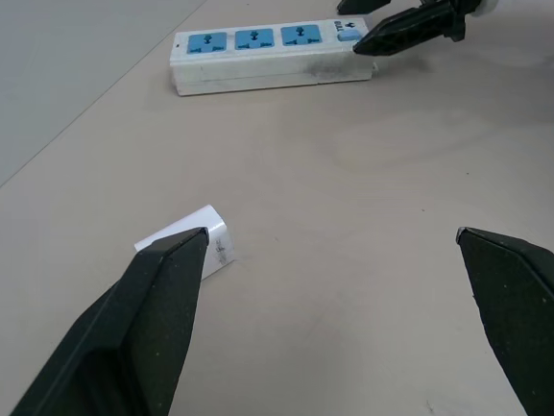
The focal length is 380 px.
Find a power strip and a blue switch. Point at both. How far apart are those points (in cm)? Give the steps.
Power strip: pixel (294, 53), depth ≈ 30.7 cm
Blue switch: pixel (348, 36), depth ≈ 31.1 cm
Gap in the image plane ≈ 4.7 cm
Depth gap = 31.1 - 30.7 = 0.4 cm
Distance = √(gap in the image plane² + depth gap²) = √(4.7² + 0.4²) = 4.7 cm
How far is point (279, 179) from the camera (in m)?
0.26
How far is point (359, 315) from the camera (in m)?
0.20
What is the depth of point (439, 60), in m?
0.34
